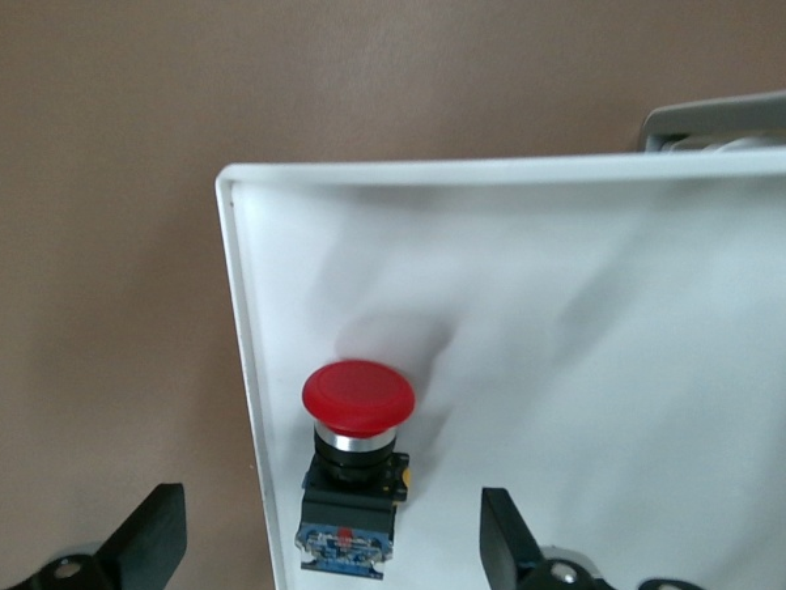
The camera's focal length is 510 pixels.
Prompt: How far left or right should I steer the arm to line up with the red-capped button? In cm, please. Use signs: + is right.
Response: +0.7

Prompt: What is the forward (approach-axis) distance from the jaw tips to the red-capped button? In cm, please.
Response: 1.1

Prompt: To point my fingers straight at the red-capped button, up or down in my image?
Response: up

